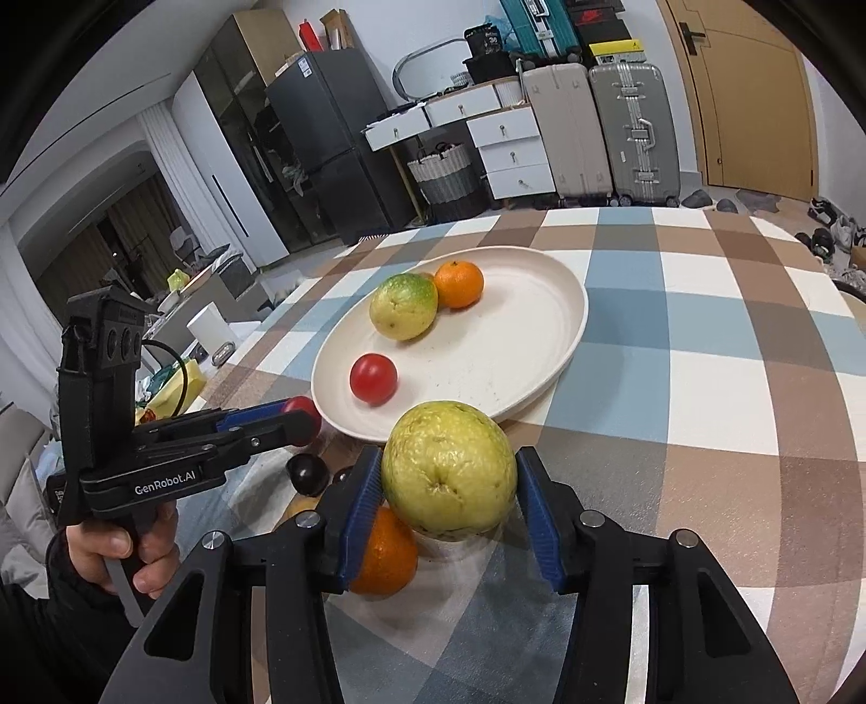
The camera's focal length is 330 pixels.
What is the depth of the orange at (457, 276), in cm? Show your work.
Physical size: about 3.5 cm
Edges: (452, 260), (467, 306)
Size in the image = sqrt((467 - 452)^2 + (306 - 260)^2) = 48 px
Distance from the camera = focal length * physical size / size in the image = 330 * 3.5 / 48 = 24.1 cm
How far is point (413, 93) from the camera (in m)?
1.43
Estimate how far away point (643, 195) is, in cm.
113.6
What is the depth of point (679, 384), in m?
0.14
